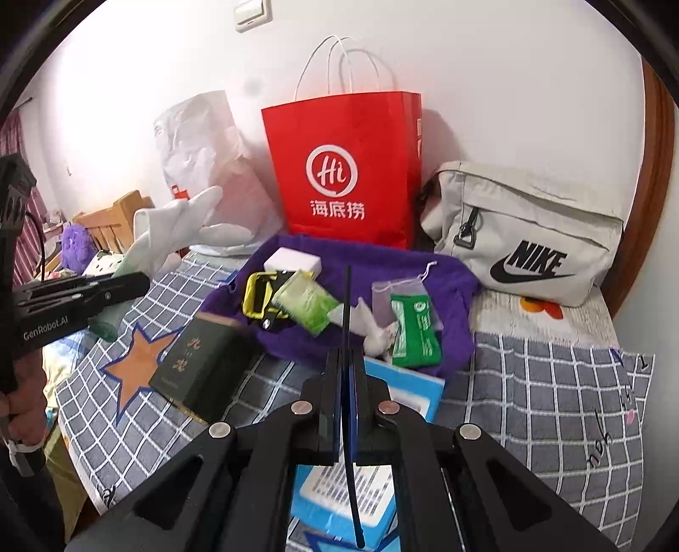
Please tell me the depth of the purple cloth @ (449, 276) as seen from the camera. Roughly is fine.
36 centimeters
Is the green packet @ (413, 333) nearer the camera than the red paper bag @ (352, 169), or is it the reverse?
The green packet
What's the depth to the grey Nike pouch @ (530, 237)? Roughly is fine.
29 centimeters
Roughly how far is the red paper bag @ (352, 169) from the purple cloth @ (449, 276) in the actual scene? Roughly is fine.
21 centimeters
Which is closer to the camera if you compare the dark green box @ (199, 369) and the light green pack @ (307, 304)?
The dark green box
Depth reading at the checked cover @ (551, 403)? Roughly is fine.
21 centimeters
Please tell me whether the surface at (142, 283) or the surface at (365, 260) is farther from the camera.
The surface at (365, 260)
